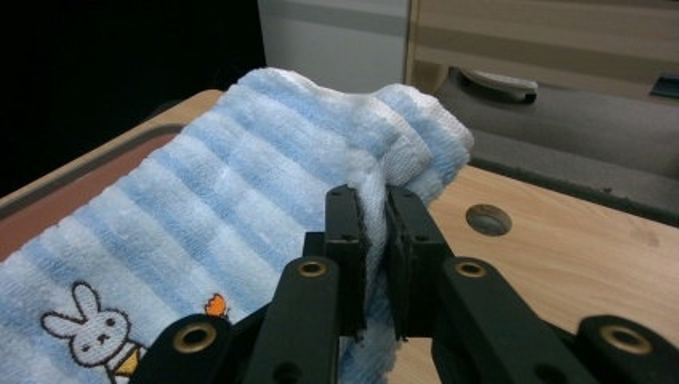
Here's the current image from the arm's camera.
How far into the scene is the spot at pixel 558,173, counting from the camera in millimeters?
About 1319 mm

Can you tell how far the spot at pixel 527,244 is from the camera in millimeters?
About 360 mm

closer to camera: the spot at pixel 130,157 or the spot at pixel 61,39?
The spot at pixel 130,157

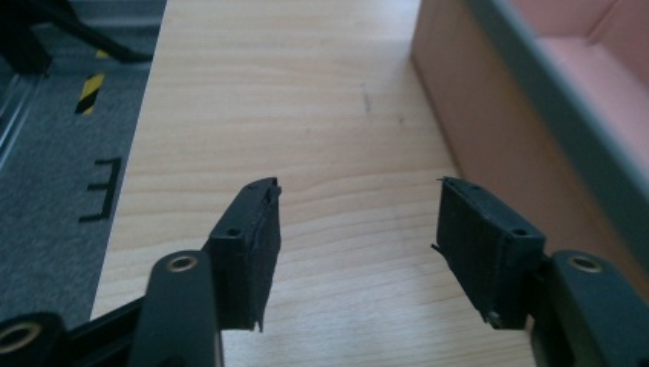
How far into the scene is the spot at pixel 256,60, counting from the camera in millimeters?
About 249 mm

Can you tell how far the spot at pixel 510,196 is from the camera in millimeters?
About 156 mm

closer to camera: the spot at pixel 141,23 or the spot at pixel 89,191?
The spot at pixel 89,191

